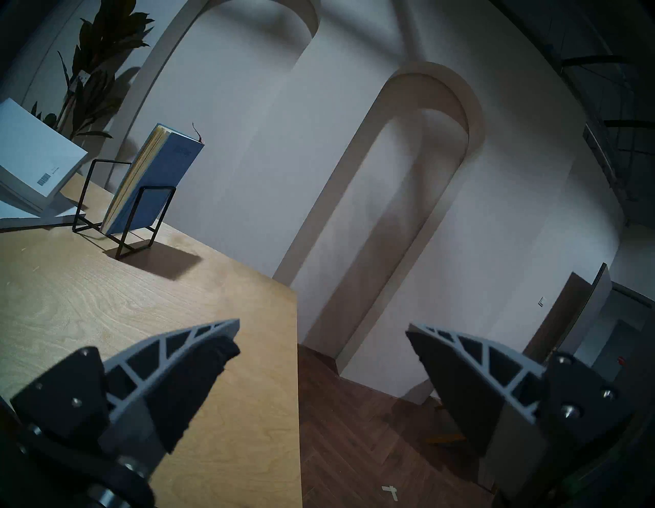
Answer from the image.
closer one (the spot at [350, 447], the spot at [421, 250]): spot at [350, 447]
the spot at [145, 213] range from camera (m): 0.45
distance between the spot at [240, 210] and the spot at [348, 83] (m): 0.97
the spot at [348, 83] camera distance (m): 1.34
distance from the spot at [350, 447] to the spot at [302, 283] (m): 1.05
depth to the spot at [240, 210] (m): 1.43
